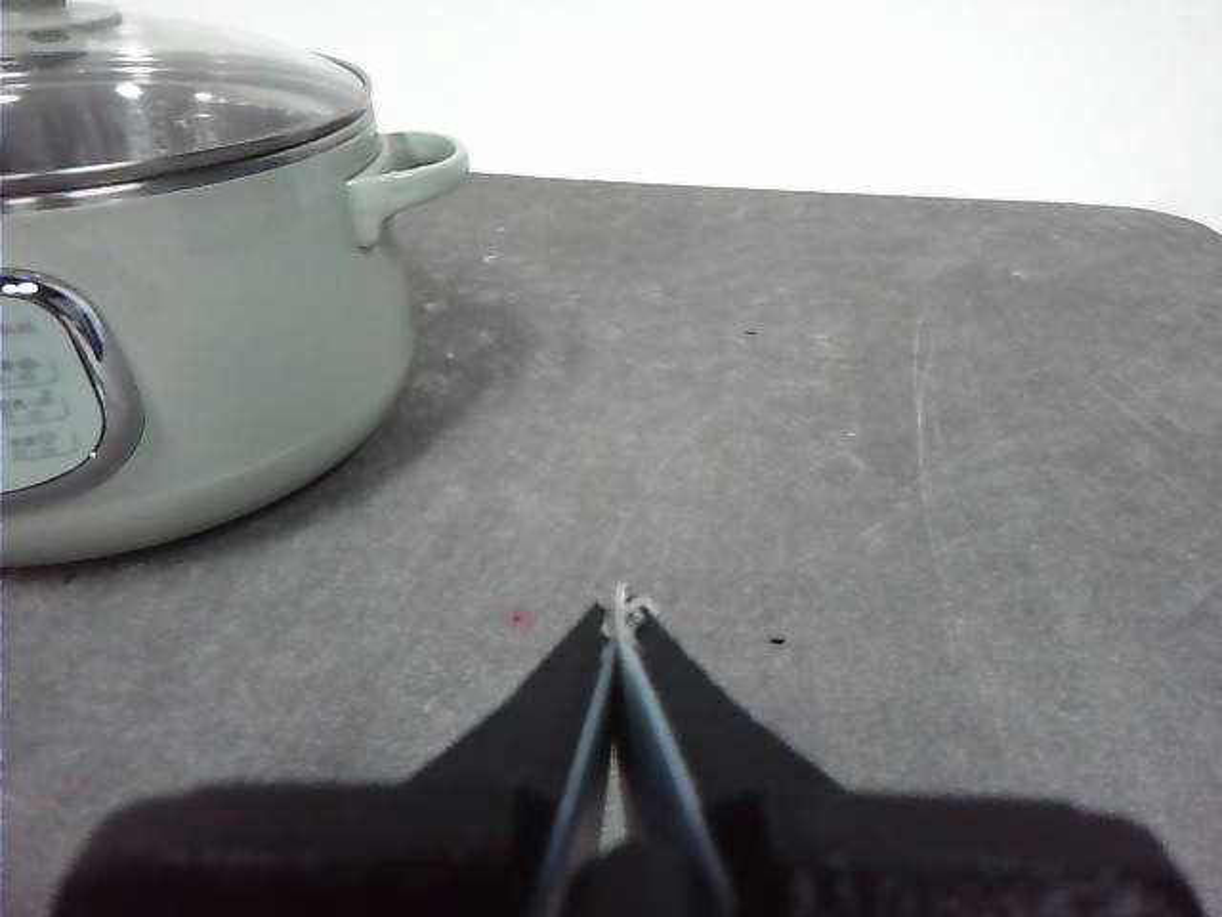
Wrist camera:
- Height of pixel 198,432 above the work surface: 0.056 m
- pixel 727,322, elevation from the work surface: 0.000 m
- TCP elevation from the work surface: 0.116 m
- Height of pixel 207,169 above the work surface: 0.134 m
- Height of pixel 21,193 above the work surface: 0.136 m
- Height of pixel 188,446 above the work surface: 0.052 m
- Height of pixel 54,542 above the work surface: 0.028 m
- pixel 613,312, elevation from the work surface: 0.000 m
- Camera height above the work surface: 0.211 m
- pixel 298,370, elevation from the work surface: 0.064 m
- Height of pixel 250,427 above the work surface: 0.051 m
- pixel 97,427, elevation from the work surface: 0.069 m
